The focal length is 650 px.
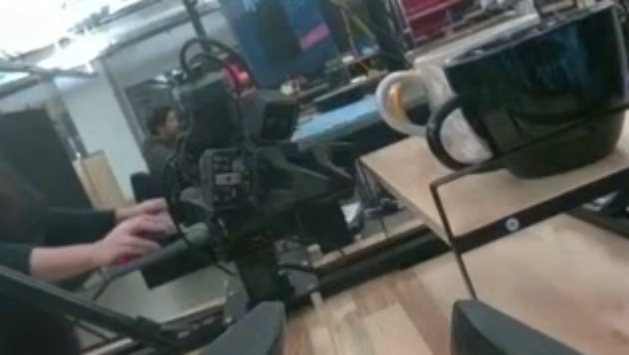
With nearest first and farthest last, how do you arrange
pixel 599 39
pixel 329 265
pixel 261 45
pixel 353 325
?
pixel 599 39
pixel 353 325
pixel 329 265
pixel 261 45

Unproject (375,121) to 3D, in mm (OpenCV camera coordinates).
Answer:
(108, -99, 1169)

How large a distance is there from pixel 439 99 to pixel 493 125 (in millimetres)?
91

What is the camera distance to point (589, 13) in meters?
0.389

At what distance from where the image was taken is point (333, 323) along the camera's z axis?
710 millimetres

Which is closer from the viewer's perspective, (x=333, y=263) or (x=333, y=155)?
(x=333, y=155)

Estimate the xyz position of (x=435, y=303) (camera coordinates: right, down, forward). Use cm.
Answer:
(12.4, 13.0, 66.3)

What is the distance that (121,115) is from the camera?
14.403ft

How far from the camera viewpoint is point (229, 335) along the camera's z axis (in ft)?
0.293

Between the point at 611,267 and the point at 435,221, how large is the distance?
270 mm

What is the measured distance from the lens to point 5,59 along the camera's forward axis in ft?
13.507

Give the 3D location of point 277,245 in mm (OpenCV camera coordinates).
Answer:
(-47, 86, 815)

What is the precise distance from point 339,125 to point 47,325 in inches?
23.89

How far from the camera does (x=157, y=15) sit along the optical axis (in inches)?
169.48

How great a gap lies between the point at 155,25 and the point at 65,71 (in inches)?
26.03

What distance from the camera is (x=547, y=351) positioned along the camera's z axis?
0.082 meters

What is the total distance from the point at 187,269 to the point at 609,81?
0.890 meters

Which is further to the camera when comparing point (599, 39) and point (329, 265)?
point (329, 265)

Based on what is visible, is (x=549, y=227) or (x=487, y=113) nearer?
(x=487, y=113)

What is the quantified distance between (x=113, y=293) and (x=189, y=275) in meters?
0.139

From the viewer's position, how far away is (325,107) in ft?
5.430

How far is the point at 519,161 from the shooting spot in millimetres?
418

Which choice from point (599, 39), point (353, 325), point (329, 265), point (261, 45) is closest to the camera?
point (599, 39)
